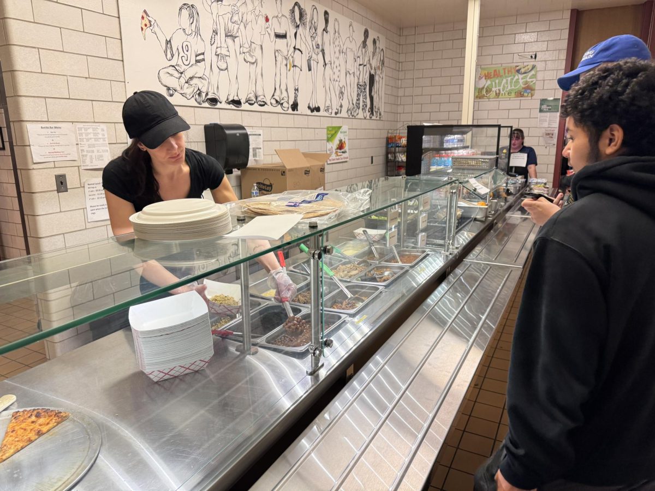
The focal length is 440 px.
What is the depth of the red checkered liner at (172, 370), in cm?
129.3
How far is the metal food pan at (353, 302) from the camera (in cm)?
204.9
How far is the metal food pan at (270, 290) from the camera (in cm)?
163.3
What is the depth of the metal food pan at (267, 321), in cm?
156.8
